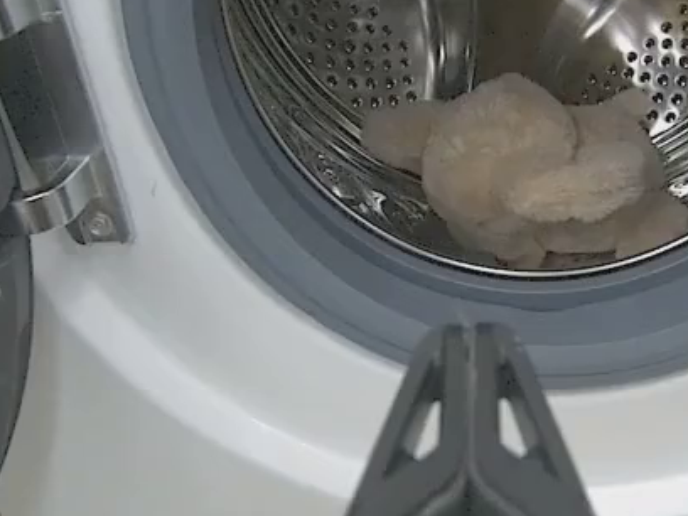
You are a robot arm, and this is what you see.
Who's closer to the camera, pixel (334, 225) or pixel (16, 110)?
pixel (16, 110)

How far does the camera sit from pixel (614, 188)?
~511mm

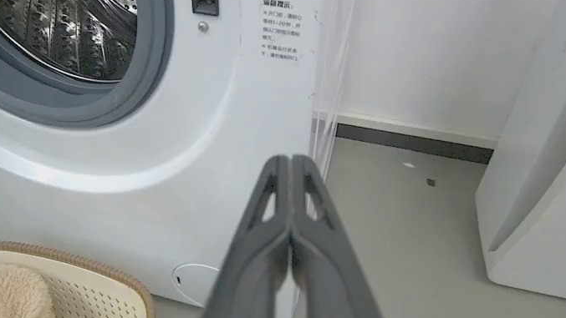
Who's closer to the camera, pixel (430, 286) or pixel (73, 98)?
pixel (73, 98)

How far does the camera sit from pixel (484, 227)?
~728mm

